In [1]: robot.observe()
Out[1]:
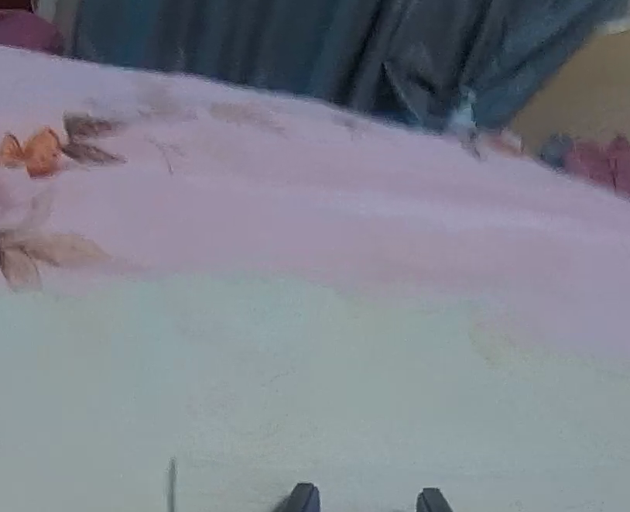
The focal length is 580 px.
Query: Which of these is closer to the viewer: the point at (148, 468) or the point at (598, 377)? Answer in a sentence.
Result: The point at (148, 468) is nearer the lens.
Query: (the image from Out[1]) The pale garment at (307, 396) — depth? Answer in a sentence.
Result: Its depth is about 19.6 centimeters.
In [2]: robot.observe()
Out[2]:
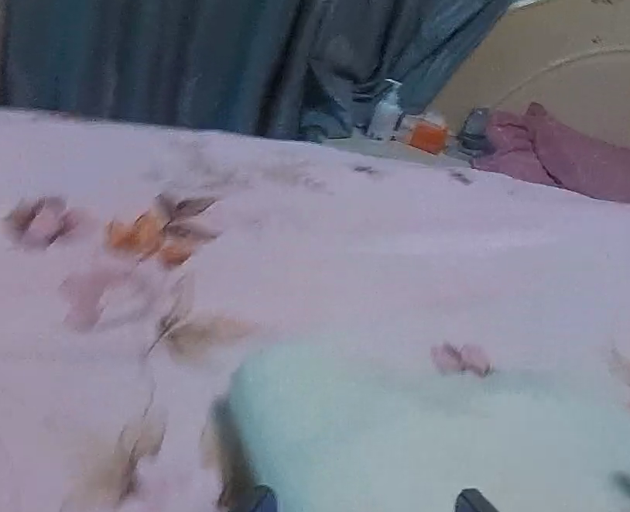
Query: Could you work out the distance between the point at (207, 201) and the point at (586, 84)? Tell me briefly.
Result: 169.8 centimeters or so.
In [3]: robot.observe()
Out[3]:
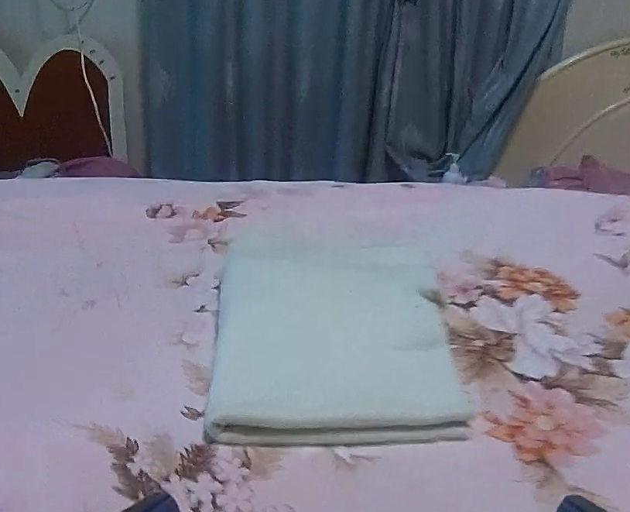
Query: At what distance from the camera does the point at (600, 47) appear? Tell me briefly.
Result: Somewhere near 177.2 centimeters.
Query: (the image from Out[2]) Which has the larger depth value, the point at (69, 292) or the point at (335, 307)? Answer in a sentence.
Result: The point at (335, 307) is the more distant one.
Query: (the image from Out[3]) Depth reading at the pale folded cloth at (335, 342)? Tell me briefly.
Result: 47.4 centimeters or so.
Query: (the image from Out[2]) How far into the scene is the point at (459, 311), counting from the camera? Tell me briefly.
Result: 36.0 centimeters or so.
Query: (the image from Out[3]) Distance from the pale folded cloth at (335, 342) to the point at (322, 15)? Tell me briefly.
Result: Straight line: 152.9 centimeters.
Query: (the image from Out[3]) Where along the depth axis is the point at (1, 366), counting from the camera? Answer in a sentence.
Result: It's roughly 47.0 centimeters from the lens.
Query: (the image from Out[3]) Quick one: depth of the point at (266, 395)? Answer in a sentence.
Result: Its depth is about 41.7 centimeters.
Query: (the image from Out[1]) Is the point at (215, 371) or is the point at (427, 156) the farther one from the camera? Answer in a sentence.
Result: The farther one is the point at (427, 156).
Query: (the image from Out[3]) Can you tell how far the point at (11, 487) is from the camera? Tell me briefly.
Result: About 34.6 centimeters from the camera.
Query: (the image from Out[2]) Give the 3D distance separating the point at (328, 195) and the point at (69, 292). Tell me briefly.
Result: Somewhere around 21.0 centimeters.
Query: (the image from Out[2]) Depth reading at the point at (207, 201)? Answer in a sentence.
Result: It's 37.8 centimeters away.
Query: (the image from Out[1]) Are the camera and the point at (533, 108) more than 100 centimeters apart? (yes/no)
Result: yes
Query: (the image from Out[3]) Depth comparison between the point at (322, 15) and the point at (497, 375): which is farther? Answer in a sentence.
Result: That would be the point at (322, 15).
